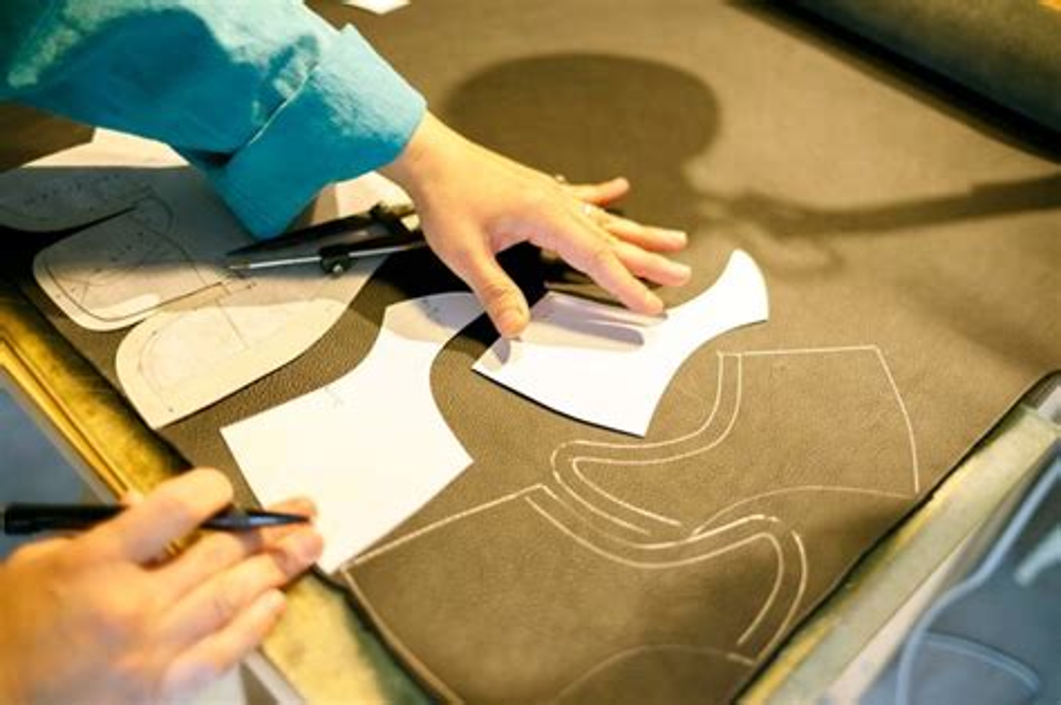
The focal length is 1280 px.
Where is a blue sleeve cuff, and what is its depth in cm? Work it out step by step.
Position in the image: (318, 137)
Edges: (229, 207), (397, 74)
Span in pixels = √((397 − 229)² + (207 − 74)²) = 214 px
True span ≈ 12.2 cm
Depth = focal length × true span / span in pixels = 1280 × 12.2 / 214 = 73.0 cm
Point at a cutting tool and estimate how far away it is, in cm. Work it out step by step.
Position in the image: (336, 242)
Edges: (224, 262), (419, 224)
Span in pixels = √((419 − 224)² + (262 − 224)²) = 199 px
True span ≈ 11.6 cm
Depth = focal length × true span / span in pixels = 1280 × 11.6 / 199 = 74.6 cm
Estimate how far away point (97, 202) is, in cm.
76.0
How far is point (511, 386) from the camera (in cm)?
68.3
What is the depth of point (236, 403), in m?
0.663
